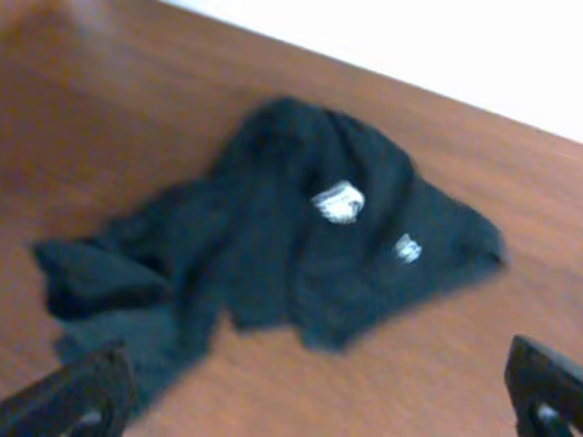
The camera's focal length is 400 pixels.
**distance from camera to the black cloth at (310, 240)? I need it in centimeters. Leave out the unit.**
31.9

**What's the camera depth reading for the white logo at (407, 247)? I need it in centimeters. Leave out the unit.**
31.8

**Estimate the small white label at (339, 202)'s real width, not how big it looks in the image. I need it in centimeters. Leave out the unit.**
3.4

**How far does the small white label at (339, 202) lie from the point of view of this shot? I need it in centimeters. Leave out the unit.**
32.4

